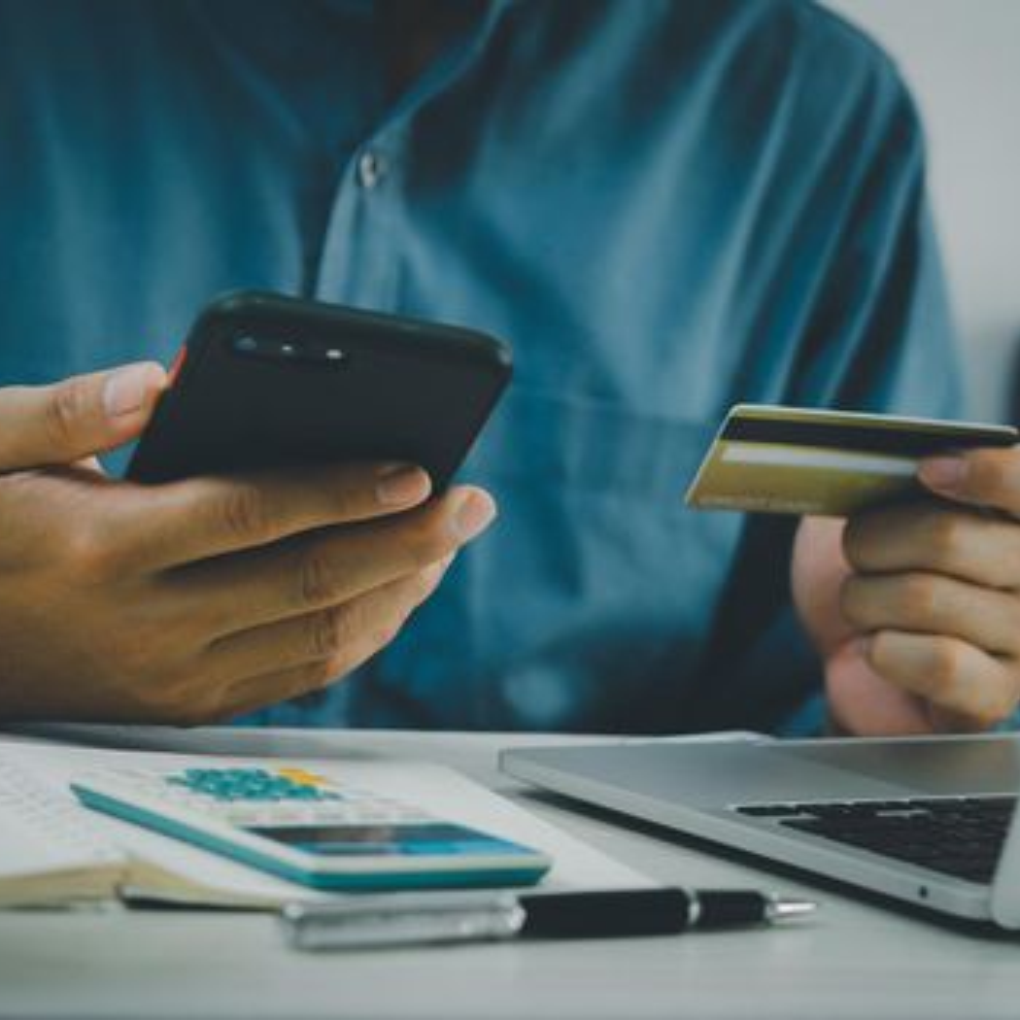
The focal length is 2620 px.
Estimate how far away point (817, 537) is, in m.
1.029
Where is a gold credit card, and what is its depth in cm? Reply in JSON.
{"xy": [823, 459], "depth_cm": 78.5}
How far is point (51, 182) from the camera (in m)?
1.032
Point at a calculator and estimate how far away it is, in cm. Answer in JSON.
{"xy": [310, 826], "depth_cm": 57.1}
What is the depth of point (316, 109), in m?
1.061
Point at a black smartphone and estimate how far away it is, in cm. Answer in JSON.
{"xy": [319, 391], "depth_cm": 65.8}
